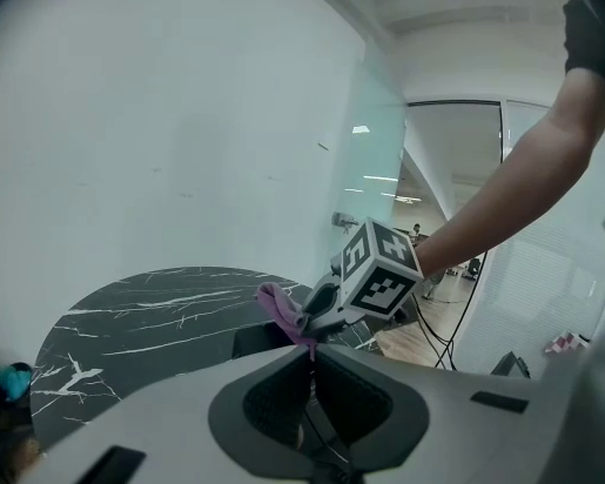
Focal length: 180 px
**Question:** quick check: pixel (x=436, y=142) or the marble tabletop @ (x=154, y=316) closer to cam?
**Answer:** marble tabletop @ (x=154, y=316)

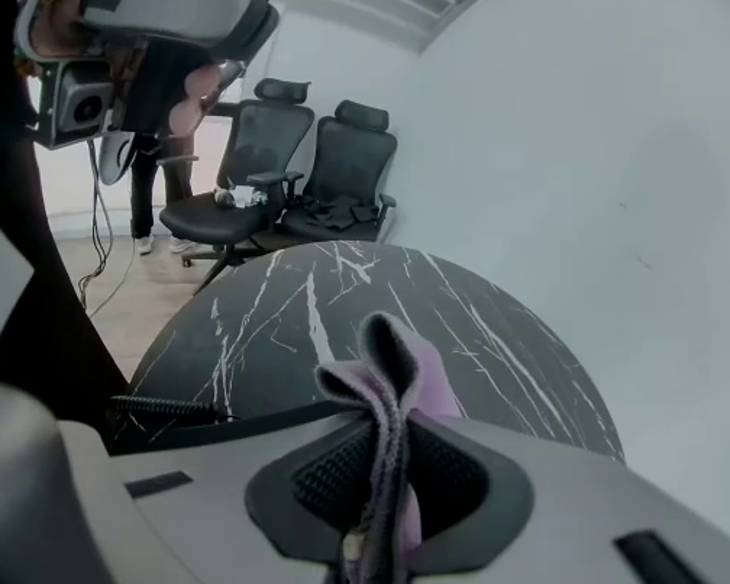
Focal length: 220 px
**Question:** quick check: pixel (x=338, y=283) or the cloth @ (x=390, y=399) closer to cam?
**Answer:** cloth @ (x=390, y=399)

